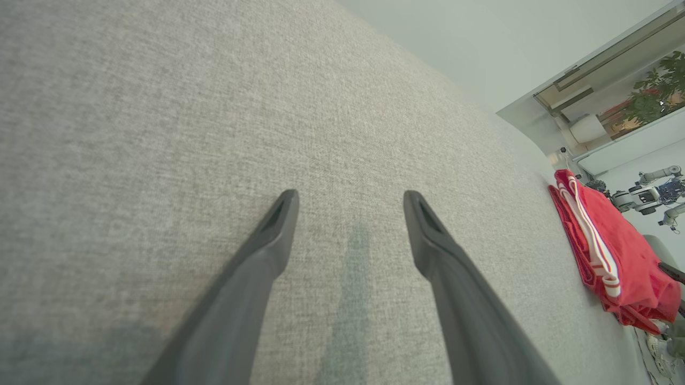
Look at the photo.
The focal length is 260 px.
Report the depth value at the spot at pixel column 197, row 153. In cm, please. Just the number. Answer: 9.2
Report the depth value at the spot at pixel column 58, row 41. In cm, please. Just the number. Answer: 8.0
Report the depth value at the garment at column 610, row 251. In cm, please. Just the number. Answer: 29.6
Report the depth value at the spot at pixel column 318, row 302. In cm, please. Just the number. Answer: 9.5
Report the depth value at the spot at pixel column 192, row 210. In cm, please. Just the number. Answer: 8.3
